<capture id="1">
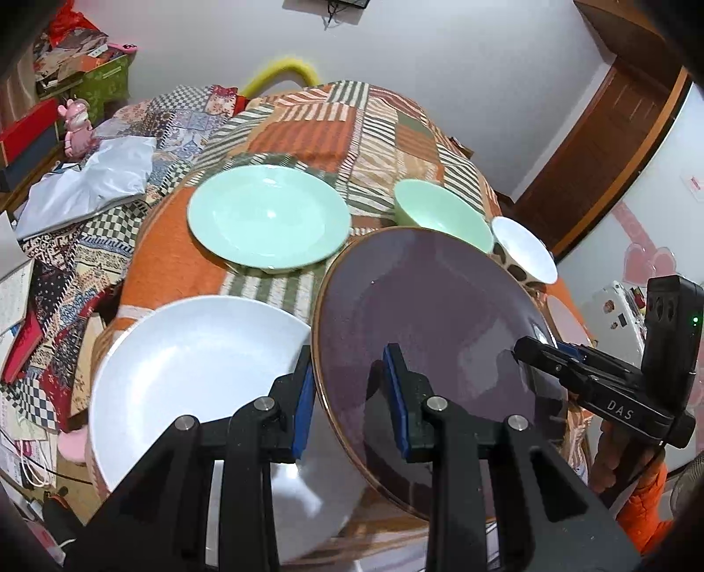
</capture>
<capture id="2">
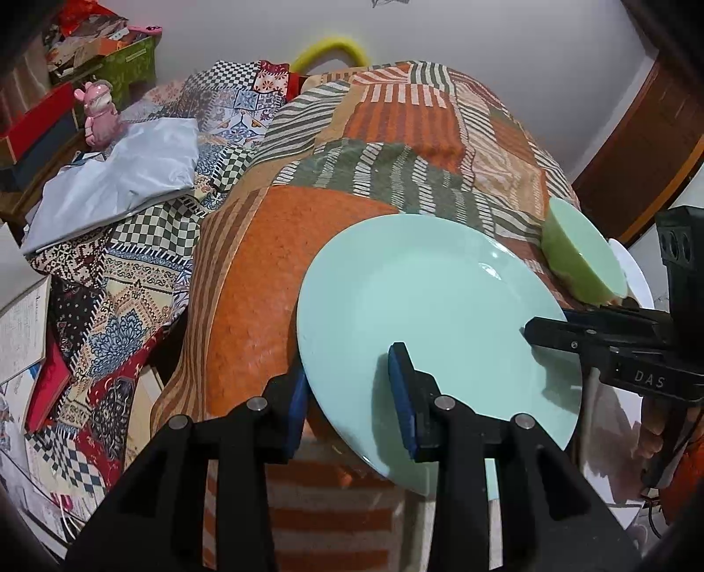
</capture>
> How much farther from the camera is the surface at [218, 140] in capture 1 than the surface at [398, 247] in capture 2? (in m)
0.301 m.
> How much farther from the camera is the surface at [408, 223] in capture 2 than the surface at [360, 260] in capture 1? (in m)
0.030 m.
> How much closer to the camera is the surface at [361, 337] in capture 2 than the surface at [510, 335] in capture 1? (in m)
0.047 m.
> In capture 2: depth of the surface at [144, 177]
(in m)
0.307 m.
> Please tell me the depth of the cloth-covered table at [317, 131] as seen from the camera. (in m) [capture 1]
0.436 m.
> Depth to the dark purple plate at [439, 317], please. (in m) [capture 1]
0.159 m.
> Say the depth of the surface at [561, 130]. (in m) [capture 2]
1.314 m.
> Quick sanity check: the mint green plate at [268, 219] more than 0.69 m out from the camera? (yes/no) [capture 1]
No.
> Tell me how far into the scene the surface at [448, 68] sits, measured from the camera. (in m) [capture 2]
0.505 m.
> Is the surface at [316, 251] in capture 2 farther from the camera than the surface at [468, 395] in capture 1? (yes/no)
Yes.
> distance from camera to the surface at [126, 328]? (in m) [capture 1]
0.153 m.
